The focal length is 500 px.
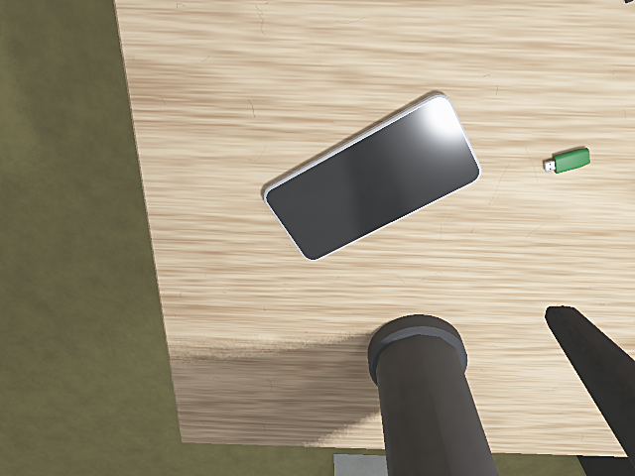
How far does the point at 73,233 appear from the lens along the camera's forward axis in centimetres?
140.4

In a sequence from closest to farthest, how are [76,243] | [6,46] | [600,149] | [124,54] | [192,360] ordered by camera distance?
[124,54]
[600,149]
[192,360]
[6,46]
[76,243]

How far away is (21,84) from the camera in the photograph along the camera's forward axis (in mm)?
1207

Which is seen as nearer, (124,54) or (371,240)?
(124,54)

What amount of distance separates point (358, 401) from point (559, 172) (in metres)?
0.287

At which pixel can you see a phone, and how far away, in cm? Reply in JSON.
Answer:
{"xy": [375, 178], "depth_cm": 38.0}

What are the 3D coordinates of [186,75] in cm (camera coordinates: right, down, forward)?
(-9.3, -11.5, 35.3)

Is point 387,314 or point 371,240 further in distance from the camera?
point 387,314

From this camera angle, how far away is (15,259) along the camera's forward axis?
4.754 feet

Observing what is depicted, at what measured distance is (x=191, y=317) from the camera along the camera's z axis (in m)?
0.457

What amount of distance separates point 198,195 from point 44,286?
132.4 centimetres

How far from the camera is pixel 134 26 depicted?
1.109 ft

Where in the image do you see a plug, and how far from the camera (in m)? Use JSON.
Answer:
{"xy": [569, 161], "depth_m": 0.371}

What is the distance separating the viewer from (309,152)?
379 mm

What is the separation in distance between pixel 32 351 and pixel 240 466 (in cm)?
84.4

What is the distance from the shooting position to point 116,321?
1.554 metres

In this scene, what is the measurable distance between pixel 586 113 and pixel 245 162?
0.830 ft

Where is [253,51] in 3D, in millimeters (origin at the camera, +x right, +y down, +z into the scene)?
(-44, -129, 344)

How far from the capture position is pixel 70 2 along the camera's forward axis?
1118 mm
